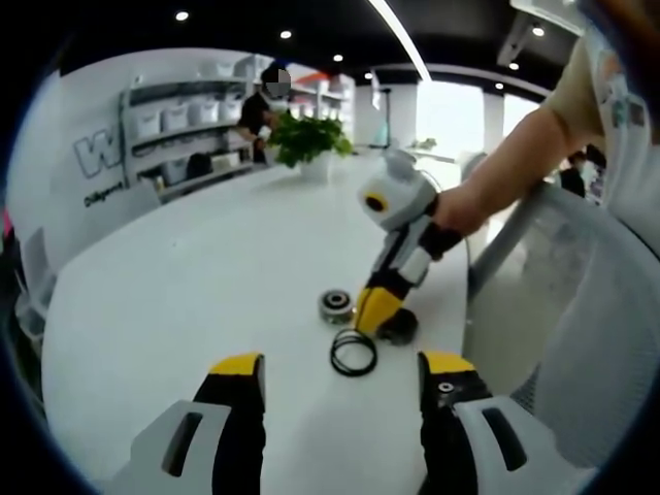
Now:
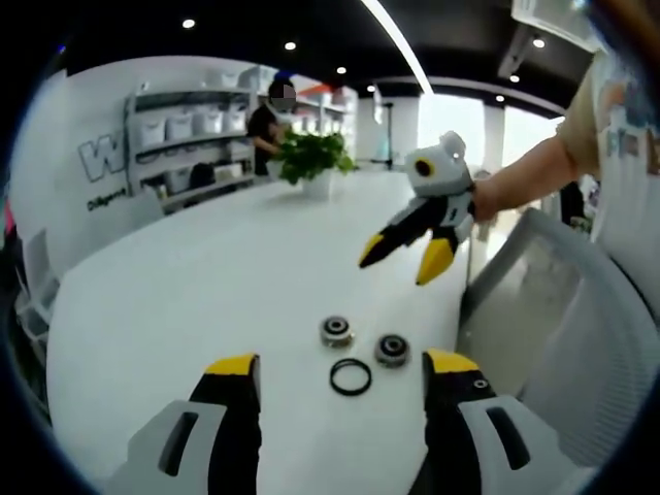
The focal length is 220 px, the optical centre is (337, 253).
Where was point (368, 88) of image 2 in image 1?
[366, 75]
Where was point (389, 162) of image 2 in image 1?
[387, 147]
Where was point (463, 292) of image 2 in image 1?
[467, 270]
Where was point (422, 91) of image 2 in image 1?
[420, 78]
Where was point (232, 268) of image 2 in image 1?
[228, 249]
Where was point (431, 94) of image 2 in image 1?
[429, 81]
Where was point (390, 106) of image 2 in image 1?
[388, 92]
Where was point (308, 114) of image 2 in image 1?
[306, 102]
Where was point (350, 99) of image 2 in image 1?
[347, 86]
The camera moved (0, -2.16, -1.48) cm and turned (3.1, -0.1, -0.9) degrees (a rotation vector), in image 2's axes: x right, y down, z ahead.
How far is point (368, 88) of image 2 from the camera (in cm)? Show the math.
In image 1: (366, 75)
Lens distortion: too large to triangulate
Depth by eye ~ 415.7 cm
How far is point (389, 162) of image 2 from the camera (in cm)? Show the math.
In image 1: (387, 147)
Lens distortion: too large to triangulate
Depth by eye ~ 204.8 cm
